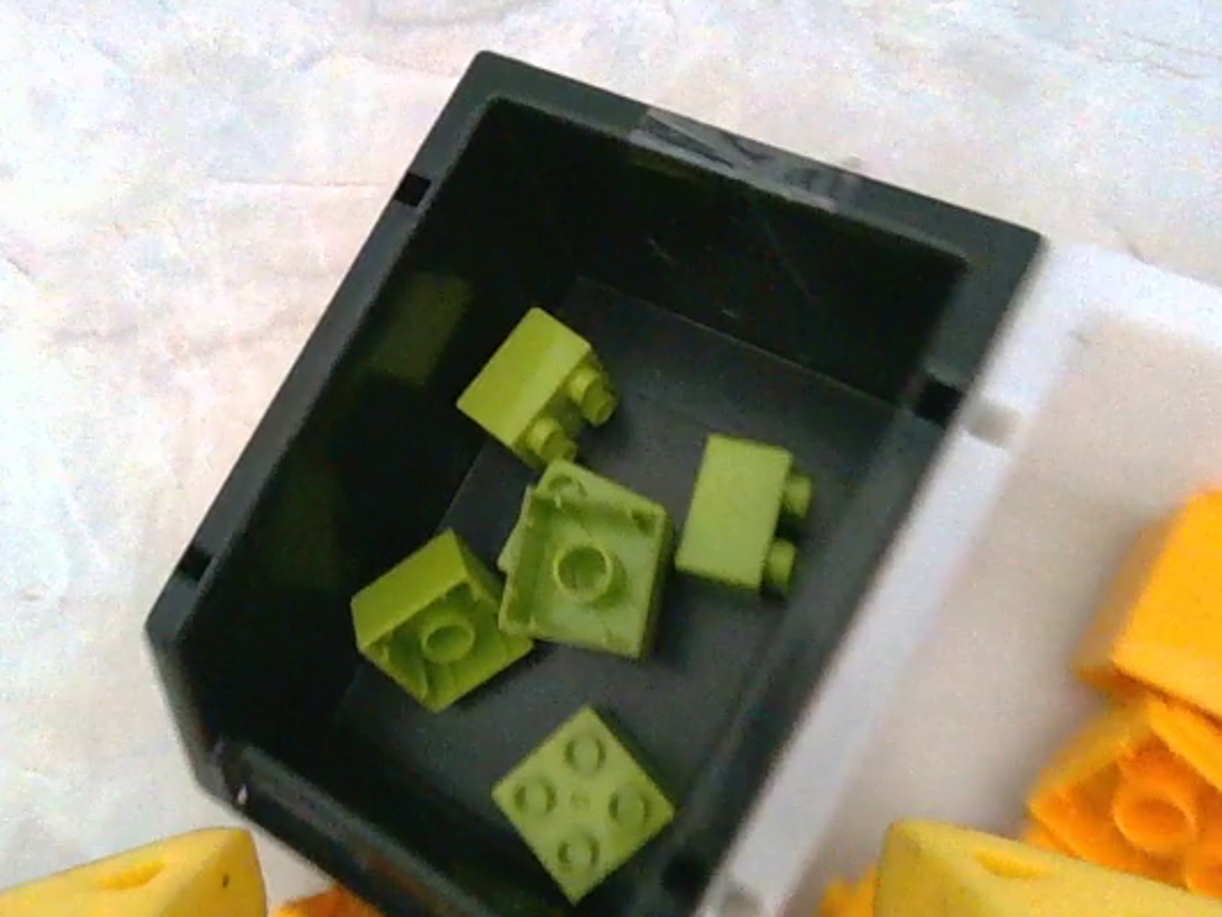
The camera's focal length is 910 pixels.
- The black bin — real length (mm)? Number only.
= 181
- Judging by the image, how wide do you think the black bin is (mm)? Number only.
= 118
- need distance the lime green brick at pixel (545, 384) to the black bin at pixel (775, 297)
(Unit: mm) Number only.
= 57
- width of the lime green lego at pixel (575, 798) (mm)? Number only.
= 31
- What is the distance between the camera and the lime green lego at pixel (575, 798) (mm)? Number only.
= 210
